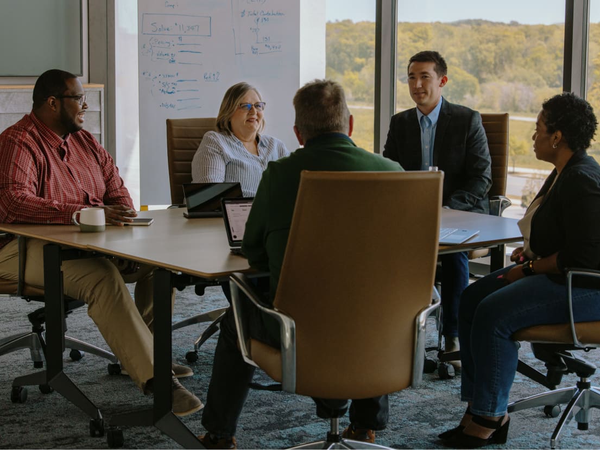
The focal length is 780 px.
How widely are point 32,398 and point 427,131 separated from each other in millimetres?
2268

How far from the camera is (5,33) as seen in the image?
5.51 metres

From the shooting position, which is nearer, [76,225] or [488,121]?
[76,225]

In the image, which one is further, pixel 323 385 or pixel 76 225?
pixel 76 225

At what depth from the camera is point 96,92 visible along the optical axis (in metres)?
5.77

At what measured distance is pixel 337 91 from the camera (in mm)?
2164

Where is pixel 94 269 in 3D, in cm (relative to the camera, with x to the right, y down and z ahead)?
(-75, 16, 287)

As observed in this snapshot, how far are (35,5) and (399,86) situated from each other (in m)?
2.70

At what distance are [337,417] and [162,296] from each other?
2.09ft

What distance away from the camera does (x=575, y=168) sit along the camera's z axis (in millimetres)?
2433

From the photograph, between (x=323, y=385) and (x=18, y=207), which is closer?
(x=323, y=385)

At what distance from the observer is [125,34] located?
5.86 metres

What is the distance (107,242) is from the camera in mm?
2592

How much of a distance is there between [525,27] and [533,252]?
2.83m

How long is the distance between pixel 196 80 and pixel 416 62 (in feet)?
6.26

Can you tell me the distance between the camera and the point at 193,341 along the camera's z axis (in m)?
3.83

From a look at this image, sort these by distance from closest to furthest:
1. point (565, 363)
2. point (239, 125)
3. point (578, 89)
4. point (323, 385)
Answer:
point (323, 385), point (565, 363), point (239, 125), point (578, 89)

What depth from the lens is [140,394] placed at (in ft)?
10.1

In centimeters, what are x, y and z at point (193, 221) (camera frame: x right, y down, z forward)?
(-43, -2, 319)

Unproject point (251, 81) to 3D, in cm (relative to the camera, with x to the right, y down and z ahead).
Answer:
(-34, -100, 547)

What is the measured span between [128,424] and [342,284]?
1095 millimetres

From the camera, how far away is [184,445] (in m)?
2.44

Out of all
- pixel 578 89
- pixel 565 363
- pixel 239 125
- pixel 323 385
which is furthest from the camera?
pixel 578 89
